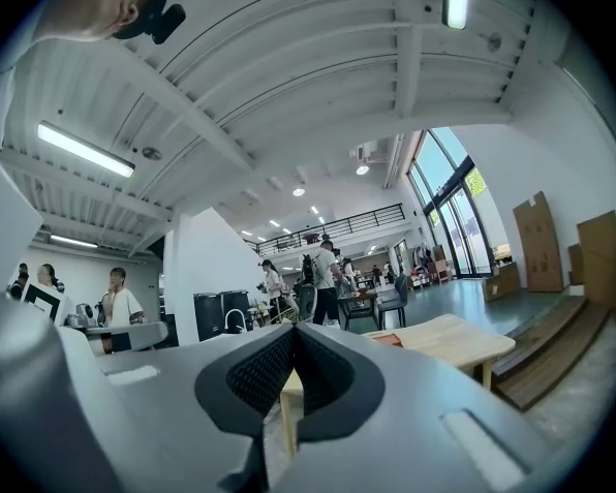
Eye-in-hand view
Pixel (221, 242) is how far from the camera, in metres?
About 3.76 m
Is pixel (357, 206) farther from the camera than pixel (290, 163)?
Yes
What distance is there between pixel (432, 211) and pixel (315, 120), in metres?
About 5.30 m
